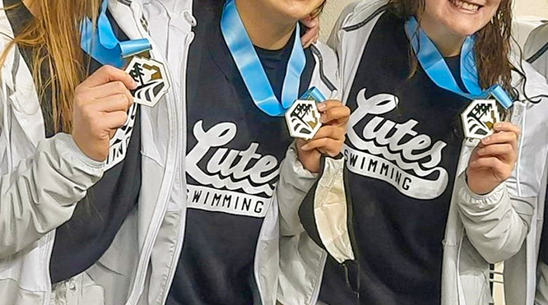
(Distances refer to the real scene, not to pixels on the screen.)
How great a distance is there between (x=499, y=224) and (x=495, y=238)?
0.04 m

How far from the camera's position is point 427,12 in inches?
73.4

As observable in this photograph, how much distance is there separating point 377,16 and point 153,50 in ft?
1.83

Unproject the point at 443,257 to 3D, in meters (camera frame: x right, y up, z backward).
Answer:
(0.36, -0.23, -1.90)

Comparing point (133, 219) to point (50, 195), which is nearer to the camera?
point (50, 195)

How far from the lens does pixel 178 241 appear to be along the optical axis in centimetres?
184

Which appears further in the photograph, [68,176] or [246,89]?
[246,89]

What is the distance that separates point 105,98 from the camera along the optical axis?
1455mm

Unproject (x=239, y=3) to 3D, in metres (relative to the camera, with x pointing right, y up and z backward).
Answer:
(-0.07, 0.32, -1.90)

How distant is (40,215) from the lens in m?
1.48

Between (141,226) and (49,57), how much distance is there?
41 cm

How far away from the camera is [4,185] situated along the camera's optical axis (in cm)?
150

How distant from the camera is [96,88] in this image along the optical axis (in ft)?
4.80

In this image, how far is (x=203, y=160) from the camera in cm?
186

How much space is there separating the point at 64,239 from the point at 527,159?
983 millimetres

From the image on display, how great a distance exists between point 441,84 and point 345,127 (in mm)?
219

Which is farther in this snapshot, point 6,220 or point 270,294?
point 270,294

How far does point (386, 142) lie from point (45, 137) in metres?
0.72

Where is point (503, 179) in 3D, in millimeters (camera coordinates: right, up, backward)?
(455, -54, -1744)

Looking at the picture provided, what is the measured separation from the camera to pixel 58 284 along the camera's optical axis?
1.72 m

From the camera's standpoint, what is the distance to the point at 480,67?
187 centimetres
